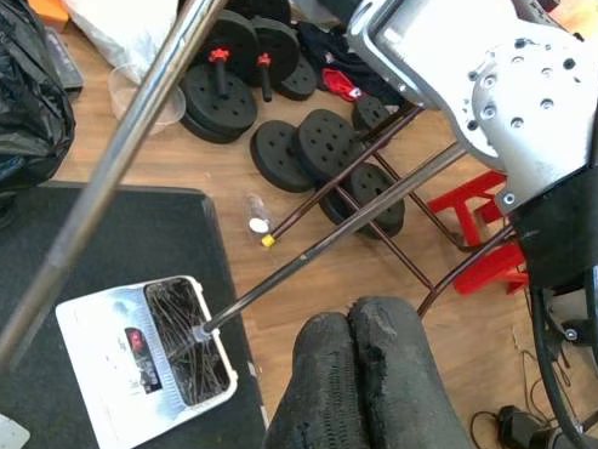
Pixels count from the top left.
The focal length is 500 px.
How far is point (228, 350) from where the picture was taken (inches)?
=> 38.8 inches.
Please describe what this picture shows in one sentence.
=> A camera mounted near a dark gripper looks down on a wooden floor with a dark mat, a white plastic item resembling a dustpan, metal poles, black weight plates and a red plastic stool-like object.
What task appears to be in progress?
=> Possibly sweeping or tidying the floor.
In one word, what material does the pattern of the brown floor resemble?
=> Wood
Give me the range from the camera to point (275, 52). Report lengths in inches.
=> 51.7 inches.
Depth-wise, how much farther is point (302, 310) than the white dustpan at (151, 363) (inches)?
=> 11.1 inches.
